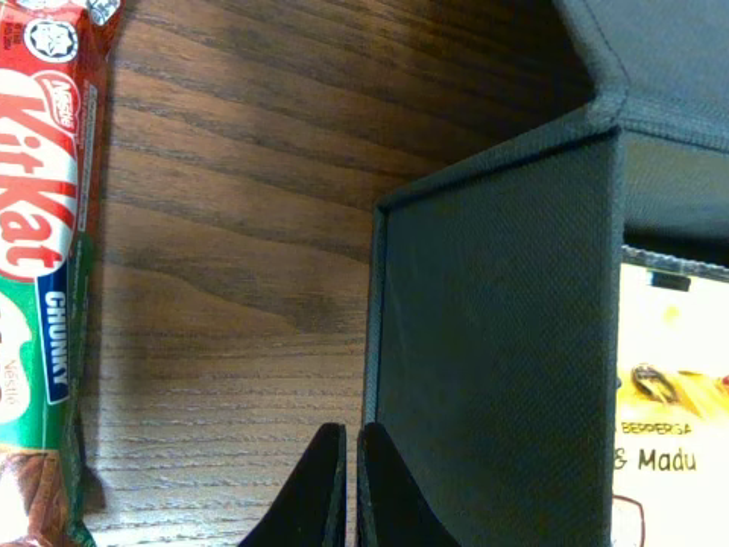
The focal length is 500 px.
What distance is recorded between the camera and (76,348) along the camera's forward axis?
0.354ft

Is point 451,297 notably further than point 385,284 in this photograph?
No

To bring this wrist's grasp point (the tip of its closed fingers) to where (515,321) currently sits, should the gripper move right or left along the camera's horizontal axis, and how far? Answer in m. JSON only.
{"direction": "right", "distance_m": 0.031}

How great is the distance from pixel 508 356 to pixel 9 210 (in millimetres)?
98

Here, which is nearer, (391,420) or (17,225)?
(17,225)

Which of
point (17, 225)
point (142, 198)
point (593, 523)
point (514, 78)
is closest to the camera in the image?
point (593, 523)

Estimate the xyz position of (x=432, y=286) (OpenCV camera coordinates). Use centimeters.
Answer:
(1.6, 0.3, 11.6)

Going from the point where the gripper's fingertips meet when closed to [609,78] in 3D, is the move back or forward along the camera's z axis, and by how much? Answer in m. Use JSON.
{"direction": "back", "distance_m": 0.023}

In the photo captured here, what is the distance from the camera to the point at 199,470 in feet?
0.41

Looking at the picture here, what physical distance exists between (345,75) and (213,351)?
0.09m

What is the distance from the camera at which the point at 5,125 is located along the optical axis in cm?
9.3

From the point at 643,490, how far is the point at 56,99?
0.15 m

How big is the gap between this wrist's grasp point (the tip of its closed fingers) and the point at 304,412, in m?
0.04

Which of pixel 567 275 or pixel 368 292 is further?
pixel 368 292

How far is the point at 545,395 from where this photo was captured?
81mm

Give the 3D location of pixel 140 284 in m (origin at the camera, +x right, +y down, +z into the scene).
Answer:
(-0.056, 0.003, 0.121)

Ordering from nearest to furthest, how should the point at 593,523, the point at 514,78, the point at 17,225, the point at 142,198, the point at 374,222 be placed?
1. the point at 593,523
2. the point at 17,225
3. the point at 142,198
4. the point at 374,222
5. the point at 514,78

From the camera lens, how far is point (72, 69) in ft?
0.32

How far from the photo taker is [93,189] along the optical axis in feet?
0.37

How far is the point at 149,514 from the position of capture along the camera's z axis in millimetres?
121

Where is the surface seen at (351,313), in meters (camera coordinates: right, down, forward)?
(-0.004, 0.012, 0.142)

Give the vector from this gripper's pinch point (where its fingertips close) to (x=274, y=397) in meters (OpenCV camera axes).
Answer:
(-0.021, 0.000, 0.038)

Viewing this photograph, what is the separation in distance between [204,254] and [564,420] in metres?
0.09

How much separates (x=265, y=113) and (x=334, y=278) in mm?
49

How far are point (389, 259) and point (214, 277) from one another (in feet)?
0.15

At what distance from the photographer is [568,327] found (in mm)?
78

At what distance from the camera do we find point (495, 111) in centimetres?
16.2
